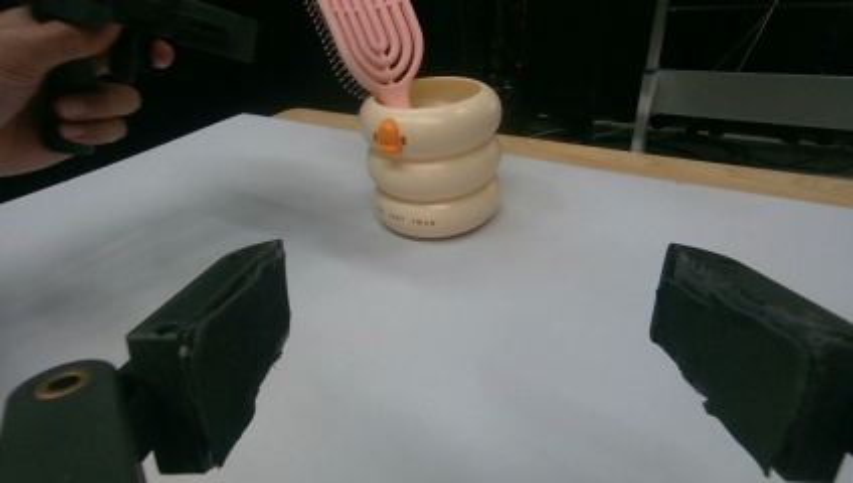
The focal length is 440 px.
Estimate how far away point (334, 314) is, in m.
0.272
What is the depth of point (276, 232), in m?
0.363
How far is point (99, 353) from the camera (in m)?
0.264
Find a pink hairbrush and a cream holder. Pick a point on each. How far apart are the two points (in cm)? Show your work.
Pink hairbrush: at (369, 29), depth ≈ 29.2 cm
Cream holder: at (433, 153), depth ≈ 28.8 cm
Offset across the image ≈ 9.5 cm
Depth offset = 29.2 - 28.8 = 0.4 cm
Total distance = √(offset across the image² + depth offset²) = √(9.5² + 0.4²) = 9.5 cm
